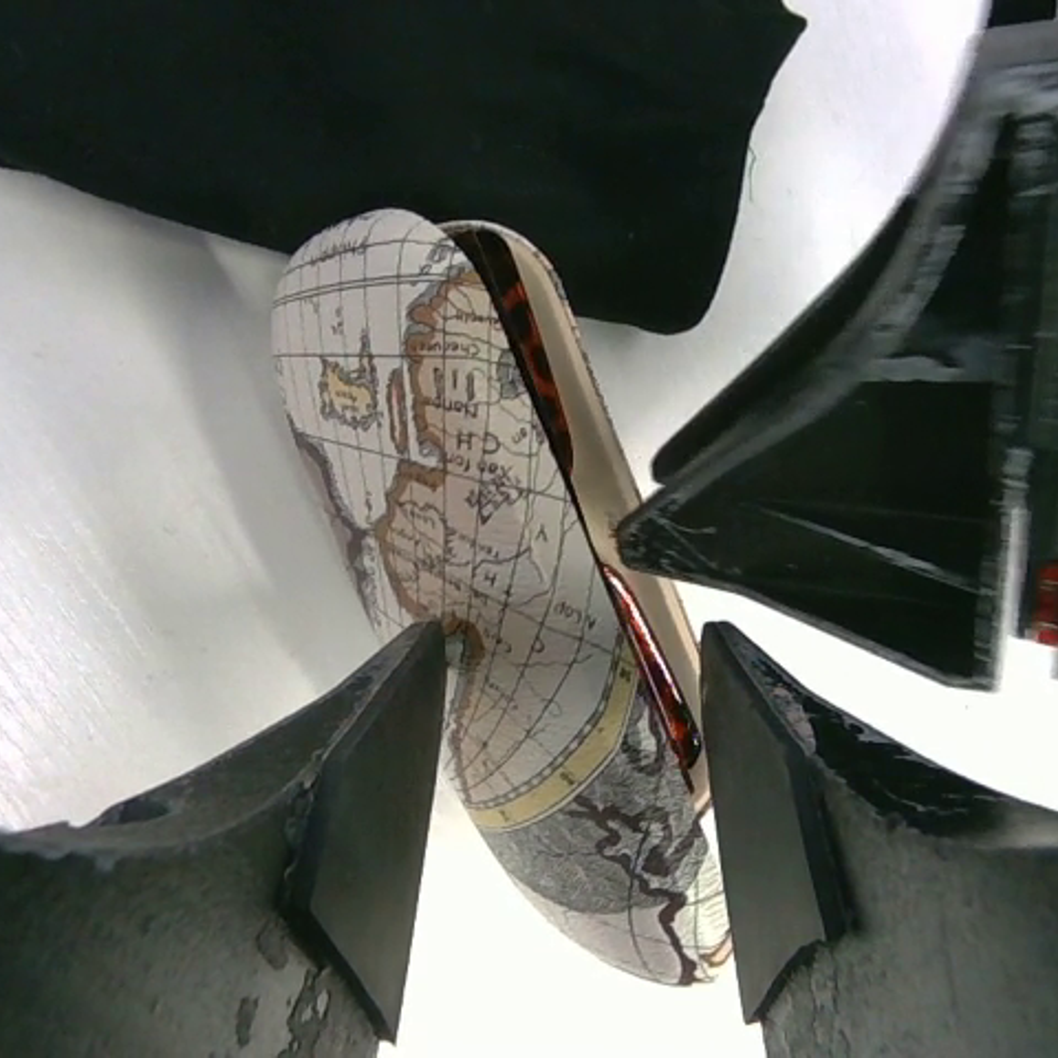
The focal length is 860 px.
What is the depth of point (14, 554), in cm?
16.2
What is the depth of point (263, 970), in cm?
6.3
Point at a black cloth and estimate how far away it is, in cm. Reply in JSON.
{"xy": [580, 122], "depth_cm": 20.0}
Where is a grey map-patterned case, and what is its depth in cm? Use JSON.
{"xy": [419, 439], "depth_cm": 13.0}
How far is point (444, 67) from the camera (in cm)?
18.3
